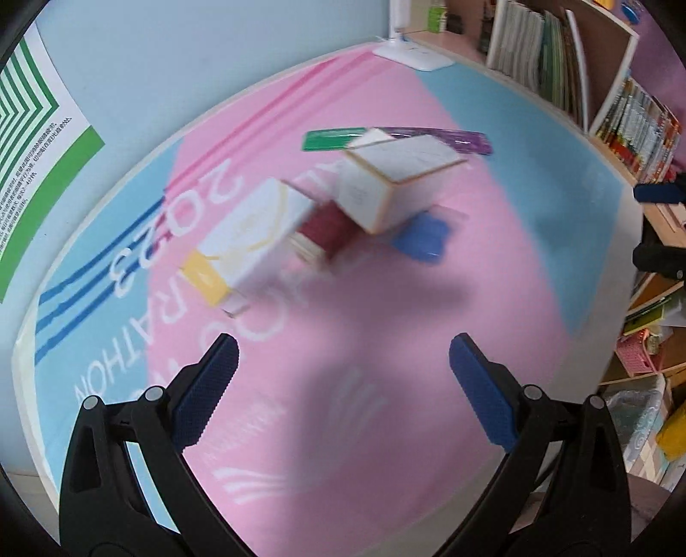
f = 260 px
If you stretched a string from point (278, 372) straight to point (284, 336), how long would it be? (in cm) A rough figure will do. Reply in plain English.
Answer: Looks like 3 centimetres.
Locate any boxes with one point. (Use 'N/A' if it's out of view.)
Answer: (326, 210)
